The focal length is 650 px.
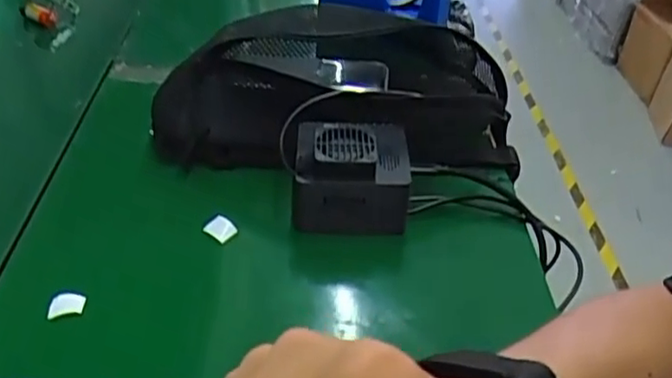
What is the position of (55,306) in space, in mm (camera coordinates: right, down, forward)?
(-164, 69, 383)

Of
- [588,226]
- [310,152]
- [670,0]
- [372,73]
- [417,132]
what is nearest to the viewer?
[310,152]

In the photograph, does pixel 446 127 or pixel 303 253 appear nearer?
pixel 303 253

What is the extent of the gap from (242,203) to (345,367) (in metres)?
0.40

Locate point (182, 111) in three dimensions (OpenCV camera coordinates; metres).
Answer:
(-0.110, -0.056, 0.468)

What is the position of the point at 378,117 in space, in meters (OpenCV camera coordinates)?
(0.031, -0.052, 0.469)

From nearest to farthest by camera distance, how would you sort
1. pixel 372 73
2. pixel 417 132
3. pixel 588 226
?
pixel 417 132 → pixel 372 73 → pixel 588 226

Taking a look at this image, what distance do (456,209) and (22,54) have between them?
1.480 feet

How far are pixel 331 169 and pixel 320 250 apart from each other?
67 millimetres

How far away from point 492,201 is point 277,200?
0.17m

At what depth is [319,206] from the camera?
42.6cm

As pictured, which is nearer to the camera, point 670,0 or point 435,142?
point 435,142

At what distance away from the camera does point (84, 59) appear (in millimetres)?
653

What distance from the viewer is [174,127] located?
0.47 m

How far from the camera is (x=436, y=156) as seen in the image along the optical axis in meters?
0.53

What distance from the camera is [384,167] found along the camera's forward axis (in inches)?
17.10

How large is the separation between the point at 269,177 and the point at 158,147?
0.09 metres

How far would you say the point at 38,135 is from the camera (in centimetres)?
58.2

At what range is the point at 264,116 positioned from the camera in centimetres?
50.5

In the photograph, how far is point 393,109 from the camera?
1.528ft

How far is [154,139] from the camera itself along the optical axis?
1.622ft

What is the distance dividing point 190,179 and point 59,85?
7.83 inches

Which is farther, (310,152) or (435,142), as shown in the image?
(435,142)
